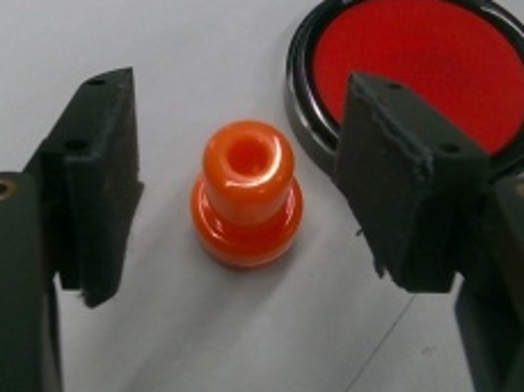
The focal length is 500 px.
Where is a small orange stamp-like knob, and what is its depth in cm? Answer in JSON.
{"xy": [248, 198], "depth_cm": 9.4}
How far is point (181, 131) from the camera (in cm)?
13.9
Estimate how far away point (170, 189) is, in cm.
13.1
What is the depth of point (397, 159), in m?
0.08
